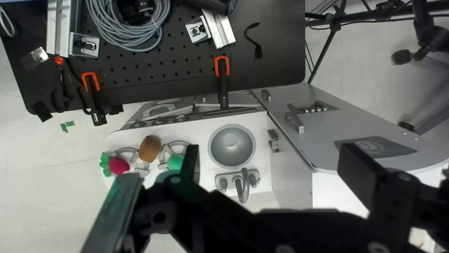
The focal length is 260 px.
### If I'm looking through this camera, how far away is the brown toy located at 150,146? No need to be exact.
roughly 79 cm

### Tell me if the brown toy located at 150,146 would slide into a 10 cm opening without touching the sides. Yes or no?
yes

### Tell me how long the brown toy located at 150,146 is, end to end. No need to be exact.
roughly 9 cm

